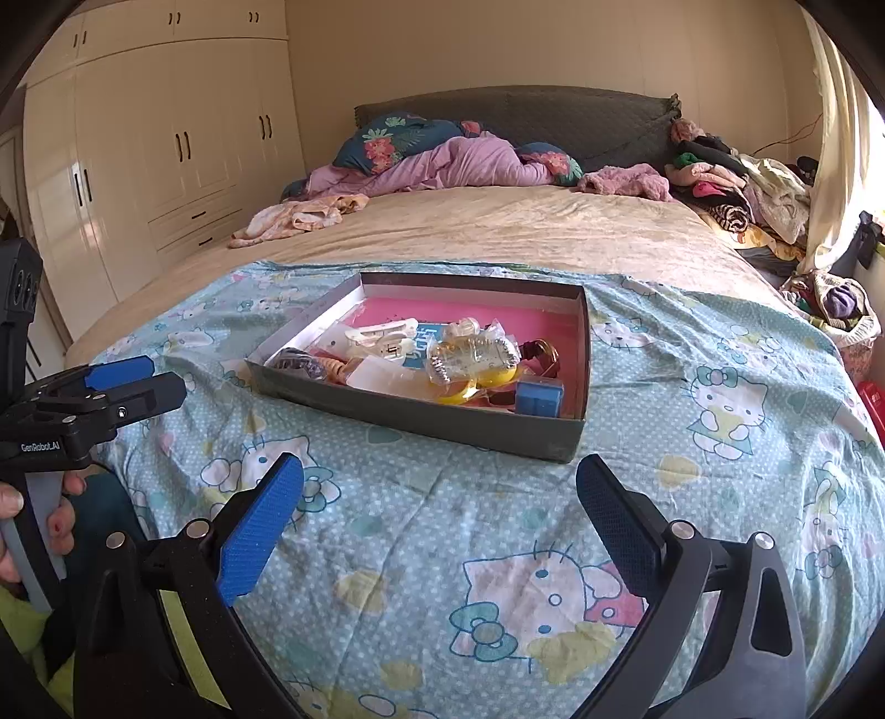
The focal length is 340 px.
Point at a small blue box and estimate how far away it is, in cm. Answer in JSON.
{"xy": [539, 395], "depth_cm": 21.2}
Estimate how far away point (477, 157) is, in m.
1.321
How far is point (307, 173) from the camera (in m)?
2.596
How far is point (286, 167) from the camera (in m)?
2.365
